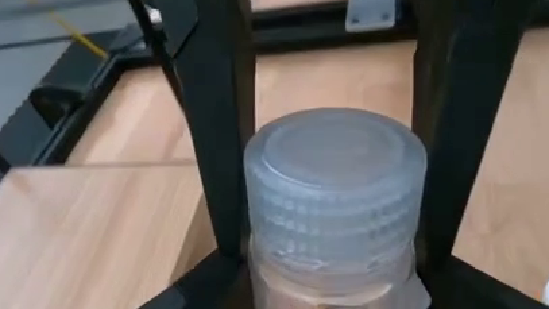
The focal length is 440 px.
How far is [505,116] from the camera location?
0.350 m

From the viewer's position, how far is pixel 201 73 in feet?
0.256

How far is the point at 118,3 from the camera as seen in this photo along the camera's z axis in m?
2.970

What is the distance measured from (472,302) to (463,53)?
0.041 m

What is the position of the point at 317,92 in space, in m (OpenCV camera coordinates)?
(0.042, -0.060, 0.430)

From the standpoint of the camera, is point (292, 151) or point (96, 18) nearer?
point (292, 151)

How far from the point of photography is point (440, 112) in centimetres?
7.4

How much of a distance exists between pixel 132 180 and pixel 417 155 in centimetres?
29.2

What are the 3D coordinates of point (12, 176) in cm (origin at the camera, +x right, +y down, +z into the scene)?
(-22.6, 1.9, 37.8)

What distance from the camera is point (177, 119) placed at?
456 mm

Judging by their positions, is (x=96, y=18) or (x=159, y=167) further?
(x=96, y=18)

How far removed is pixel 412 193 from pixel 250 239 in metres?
0.033

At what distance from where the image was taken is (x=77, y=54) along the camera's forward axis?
252.7 centimetres

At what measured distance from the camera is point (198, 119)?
0.078 metres

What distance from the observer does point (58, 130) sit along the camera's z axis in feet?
1.521

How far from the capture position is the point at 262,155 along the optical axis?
0.078 metres

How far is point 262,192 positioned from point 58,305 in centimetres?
25.1

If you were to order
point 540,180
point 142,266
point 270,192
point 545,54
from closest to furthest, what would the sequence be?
point 270,192 → point 142,266 → point 540,180 → point 545,54

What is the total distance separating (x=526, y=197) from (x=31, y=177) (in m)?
0.386

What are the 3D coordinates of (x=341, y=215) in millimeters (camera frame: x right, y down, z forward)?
(11, 10, 70)

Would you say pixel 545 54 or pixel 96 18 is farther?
pixel 96 18

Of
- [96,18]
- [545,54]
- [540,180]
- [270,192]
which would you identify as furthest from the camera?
[96,18]

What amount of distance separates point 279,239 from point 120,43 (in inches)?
21.42
